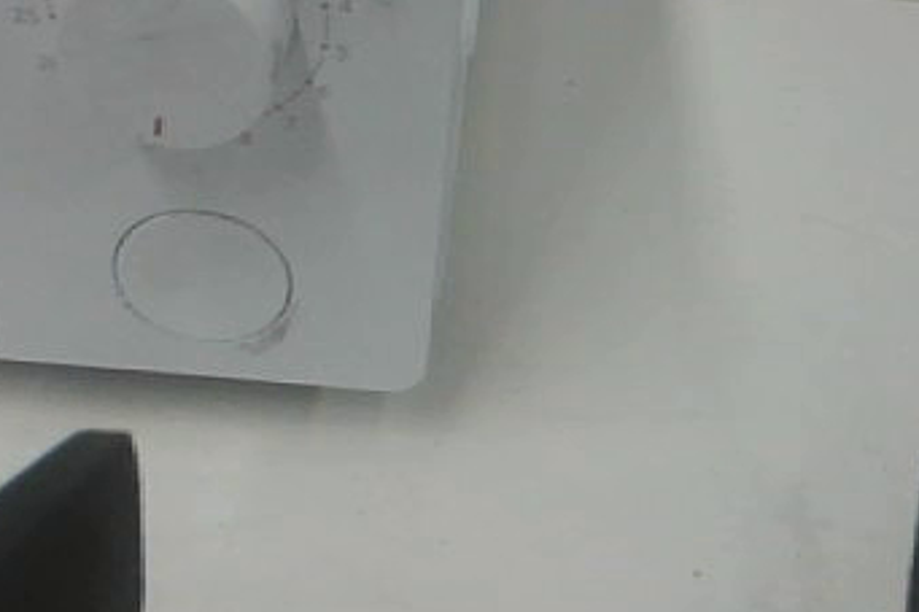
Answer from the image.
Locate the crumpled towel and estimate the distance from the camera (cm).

I don't see a crumpled towel.

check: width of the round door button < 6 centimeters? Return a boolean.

True

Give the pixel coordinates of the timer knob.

(173, 33)

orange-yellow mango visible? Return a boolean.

False

